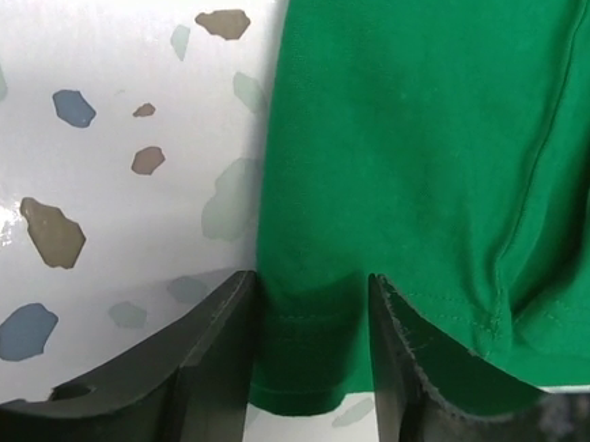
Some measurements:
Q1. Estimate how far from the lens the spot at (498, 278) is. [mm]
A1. roughly 181 millimeters

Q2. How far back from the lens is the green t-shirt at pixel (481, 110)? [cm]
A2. roughly 16.6 centimeters

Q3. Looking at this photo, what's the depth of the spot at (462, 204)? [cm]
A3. roughly 16.9 centimeters

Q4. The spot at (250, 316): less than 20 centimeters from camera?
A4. yes

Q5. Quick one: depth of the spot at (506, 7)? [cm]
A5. roughly 16.0 centimeters

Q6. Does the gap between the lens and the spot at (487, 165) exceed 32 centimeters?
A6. no

